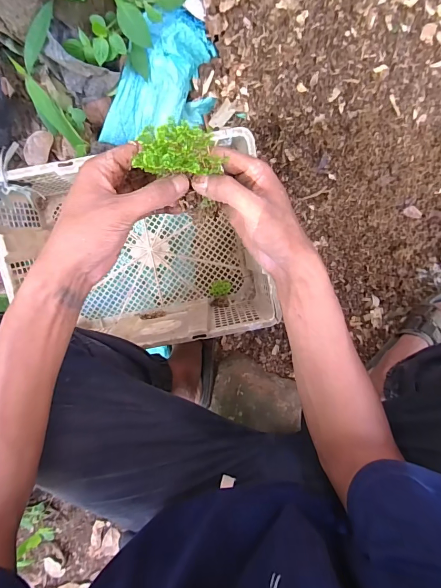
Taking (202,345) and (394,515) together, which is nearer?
(394,515)

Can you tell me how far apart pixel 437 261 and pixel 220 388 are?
1.740 ft

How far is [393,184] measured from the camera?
63.6 centimetres

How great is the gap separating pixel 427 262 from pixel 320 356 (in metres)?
0.508

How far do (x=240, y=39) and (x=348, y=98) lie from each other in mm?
244

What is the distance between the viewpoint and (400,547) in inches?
10.71

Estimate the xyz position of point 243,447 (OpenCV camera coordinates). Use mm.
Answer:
(33, 222, 499)

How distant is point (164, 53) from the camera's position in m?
0.635

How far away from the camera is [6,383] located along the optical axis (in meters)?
0.292

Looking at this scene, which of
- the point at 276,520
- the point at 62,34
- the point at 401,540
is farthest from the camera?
the point at 62,34

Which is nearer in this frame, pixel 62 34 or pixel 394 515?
pixel 394 515

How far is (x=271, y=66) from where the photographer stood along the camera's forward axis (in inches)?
24.91

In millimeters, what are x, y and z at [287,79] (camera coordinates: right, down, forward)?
(119, -383, 618)

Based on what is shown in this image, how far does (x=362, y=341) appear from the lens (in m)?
0.762

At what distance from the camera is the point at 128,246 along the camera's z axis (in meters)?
0.766

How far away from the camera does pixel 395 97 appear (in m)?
0.585

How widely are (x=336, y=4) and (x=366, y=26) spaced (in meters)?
0.058

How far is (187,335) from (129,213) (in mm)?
393

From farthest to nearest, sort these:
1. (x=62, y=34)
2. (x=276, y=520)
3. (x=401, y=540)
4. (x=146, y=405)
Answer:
1. (x=62, y=34)
2. (x=146, y=405)
3. (x=276, y=520)
4. (x=401, y=540)

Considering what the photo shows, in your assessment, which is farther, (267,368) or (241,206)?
(267,368)

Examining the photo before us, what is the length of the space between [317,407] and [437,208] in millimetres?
530

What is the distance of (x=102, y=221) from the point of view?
0.275 metres

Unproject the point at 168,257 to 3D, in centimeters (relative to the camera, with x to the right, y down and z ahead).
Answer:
(-11.7, -8.2, 77.6)
